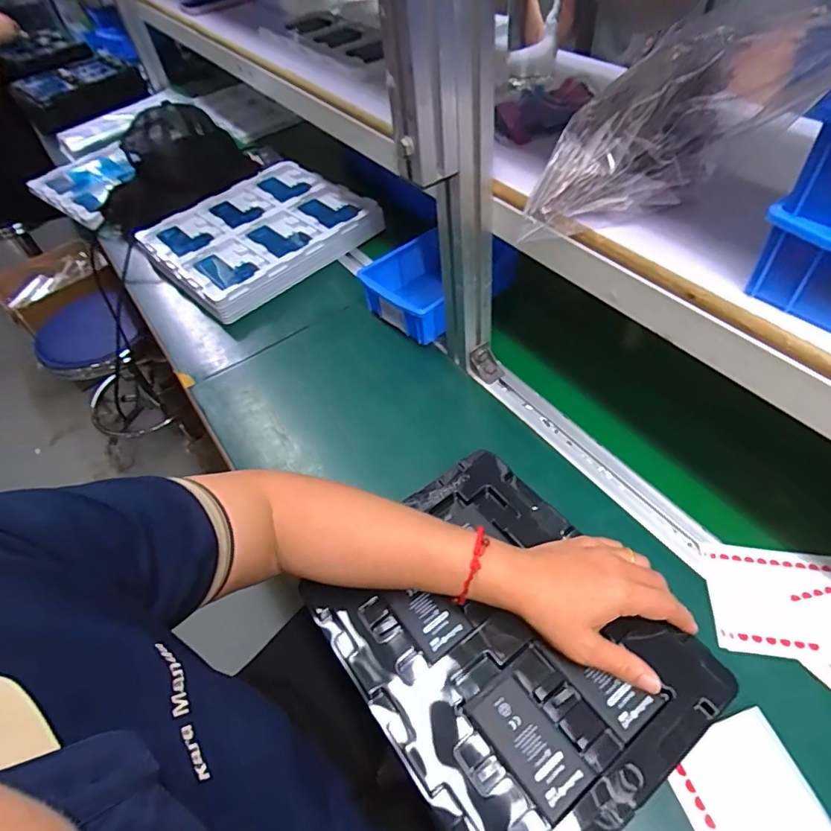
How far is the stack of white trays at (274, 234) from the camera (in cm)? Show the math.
Opposite edges: (135, 238), (382, 216)
Actual size ≈ 42.4 cm
Apparent size = √((382 − 135)² + (238 − 216)²) = 248 px
Focal length ≈ 510 px
Depth = focal length × actual size ÷ apparent size = 510 × 42.4 ÷ 248 = 87.2 cm
